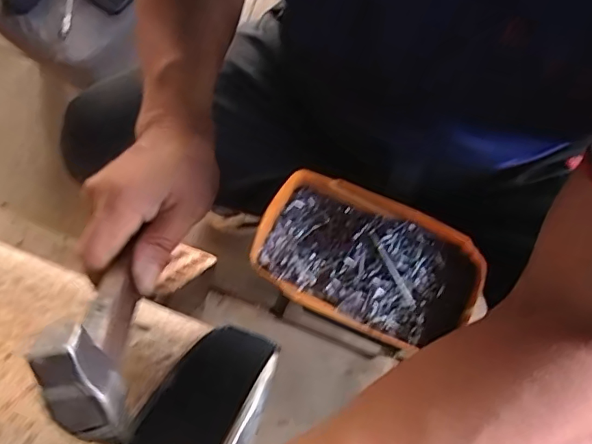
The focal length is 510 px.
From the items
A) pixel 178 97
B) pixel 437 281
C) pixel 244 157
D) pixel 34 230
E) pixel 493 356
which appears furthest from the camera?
pixel 34 230

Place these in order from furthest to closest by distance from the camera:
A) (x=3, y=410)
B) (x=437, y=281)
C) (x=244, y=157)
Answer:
(x=244, y=157) > (x=437, y=281) > (x=3, y=410)

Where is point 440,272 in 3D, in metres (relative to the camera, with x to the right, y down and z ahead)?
(0.142, 0.050, 0.504)

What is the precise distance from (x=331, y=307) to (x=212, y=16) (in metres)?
0.28

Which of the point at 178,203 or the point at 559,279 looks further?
the point at 178,203

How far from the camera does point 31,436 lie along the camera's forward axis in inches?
11.76

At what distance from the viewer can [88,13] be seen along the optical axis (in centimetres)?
78.8

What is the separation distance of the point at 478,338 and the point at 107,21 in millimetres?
735

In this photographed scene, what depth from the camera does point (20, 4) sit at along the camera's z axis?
76.0 cm

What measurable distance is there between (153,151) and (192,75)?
0.07 metres

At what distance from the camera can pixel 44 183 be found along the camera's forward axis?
98.0cm

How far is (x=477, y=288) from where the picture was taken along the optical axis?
484 millimetres

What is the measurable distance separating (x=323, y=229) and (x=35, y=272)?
0.28m

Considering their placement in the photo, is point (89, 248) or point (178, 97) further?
point (178, 97)

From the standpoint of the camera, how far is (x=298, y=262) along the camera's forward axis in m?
0.52

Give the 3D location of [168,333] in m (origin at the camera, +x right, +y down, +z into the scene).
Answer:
(-0.107, 0.094, 0.431)

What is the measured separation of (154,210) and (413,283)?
0.28 meters

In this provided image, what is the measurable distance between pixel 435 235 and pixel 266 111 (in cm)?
23.0

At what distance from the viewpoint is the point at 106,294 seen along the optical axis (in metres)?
0.29

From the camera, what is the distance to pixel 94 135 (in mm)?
522

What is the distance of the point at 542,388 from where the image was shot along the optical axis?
25.1 centimetres

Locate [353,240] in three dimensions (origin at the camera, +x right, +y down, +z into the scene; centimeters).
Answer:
(5.8, 1.8, 51.7)

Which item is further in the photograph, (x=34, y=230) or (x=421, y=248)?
(x=34, y=230)
